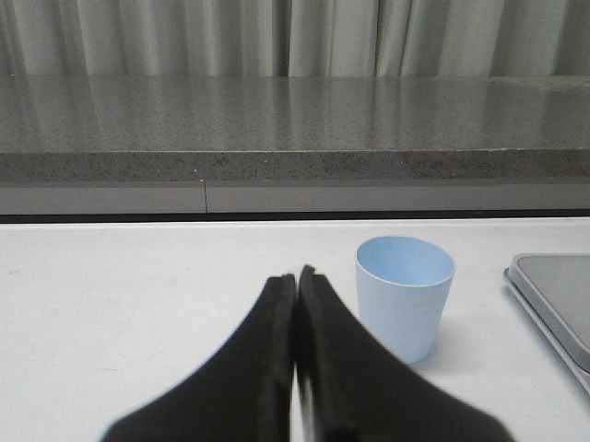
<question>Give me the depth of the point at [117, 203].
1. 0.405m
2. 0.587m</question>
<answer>2.</answer>
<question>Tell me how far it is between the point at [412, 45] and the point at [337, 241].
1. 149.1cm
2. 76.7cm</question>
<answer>2.</answer>
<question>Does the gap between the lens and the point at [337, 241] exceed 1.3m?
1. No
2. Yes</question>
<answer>1.</answer>
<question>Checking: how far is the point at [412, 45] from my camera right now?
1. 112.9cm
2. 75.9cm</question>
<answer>1.</answer>
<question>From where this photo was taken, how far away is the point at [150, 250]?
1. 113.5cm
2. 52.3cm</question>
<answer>2.</answer>
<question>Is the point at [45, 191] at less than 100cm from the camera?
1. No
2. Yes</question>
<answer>2.</answer>
